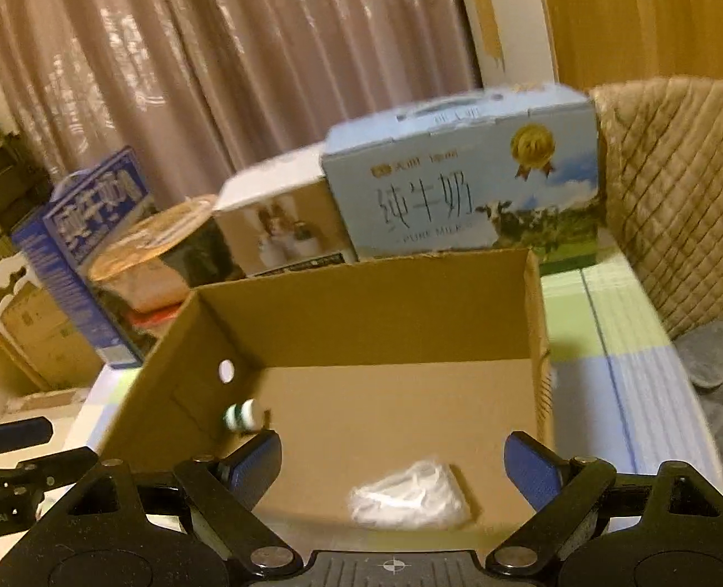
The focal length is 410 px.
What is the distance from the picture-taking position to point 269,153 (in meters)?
1.390

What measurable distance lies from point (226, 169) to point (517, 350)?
134.4 cm

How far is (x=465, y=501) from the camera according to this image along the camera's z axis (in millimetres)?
287

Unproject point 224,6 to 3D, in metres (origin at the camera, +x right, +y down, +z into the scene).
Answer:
(-0.455, -0.935, 1.055)

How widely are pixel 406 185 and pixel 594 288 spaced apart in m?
0.239

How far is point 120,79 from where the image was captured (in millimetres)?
1239

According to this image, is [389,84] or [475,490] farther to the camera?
[389,84]

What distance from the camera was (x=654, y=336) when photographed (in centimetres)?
34.0

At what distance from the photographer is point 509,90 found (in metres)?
0.410

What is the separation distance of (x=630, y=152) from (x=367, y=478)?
48.8 centimetres

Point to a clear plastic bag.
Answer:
[411, 495]

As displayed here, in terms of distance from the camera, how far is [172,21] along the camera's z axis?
3.569 feet

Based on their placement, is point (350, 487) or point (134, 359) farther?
point (134, 359)

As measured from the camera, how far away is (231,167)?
4.647ft

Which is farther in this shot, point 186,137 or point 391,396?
point 186,137

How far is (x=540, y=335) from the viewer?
0.231 meters

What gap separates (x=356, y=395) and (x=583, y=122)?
1.165ft

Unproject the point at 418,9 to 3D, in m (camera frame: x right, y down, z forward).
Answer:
(0.157, -0.905, 1.085)
